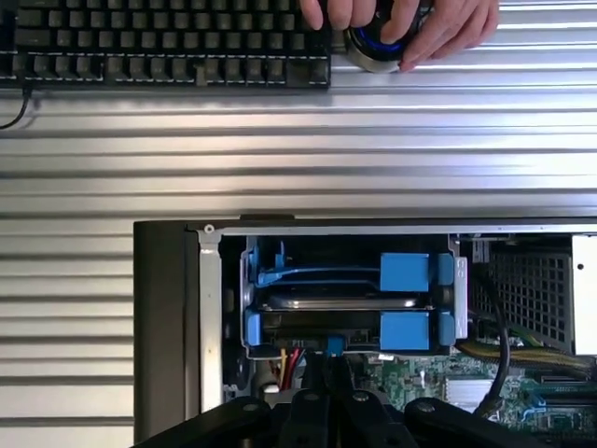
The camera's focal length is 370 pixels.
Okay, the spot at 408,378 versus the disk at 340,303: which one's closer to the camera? The nearer one is the disk at 340,303.
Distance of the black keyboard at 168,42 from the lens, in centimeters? Depth: 33cm.
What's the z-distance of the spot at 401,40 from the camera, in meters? About 0.33m.
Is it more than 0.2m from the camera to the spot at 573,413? yes
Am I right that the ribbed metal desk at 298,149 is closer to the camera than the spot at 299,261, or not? no
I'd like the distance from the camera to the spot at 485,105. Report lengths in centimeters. Looks like 37cm.
